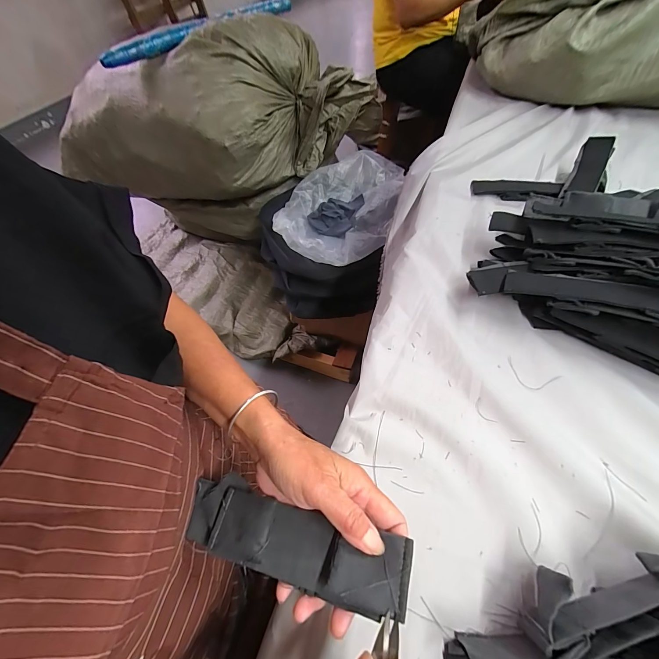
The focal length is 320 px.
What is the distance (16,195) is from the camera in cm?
16.8

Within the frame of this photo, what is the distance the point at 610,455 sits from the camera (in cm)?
30.9

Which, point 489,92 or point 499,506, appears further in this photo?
point 489,92

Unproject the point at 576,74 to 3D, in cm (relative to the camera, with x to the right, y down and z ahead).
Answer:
(51.5, -53.1, 66.7)

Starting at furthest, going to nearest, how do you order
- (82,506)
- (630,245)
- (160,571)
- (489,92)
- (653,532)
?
(489,92) → (630,245) → (653,532) → (160,571) → (82,506)

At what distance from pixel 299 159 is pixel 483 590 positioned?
44.01 inches

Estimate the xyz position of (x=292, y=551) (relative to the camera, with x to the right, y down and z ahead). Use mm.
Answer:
(-27, 162, 234)

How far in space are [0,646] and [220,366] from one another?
19.2cm

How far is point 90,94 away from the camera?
3.011 feet

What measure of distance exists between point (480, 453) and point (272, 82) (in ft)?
3.647

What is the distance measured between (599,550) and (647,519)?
0.180 feet

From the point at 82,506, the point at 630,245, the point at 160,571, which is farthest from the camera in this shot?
the point at 630,245

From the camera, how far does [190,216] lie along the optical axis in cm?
122.5

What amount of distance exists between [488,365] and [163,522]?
345mm

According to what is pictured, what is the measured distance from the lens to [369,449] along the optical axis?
0.324 meters

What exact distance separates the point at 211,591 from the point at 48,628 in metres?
0.140

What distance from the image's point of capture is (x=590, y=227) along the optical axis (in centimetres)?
39.3

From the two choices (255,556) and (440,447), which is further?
(440,447)

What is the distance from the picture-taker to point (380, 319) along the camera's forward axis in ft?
1.403

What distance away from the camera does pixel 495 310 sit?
41.8 cm

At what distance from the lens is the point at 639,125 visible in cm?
67.5

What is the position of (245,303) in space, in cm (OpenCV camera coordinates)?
(-34.3, -10.6, 130.6)

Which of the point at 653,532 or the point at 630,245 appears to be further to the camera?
the point at 630,245
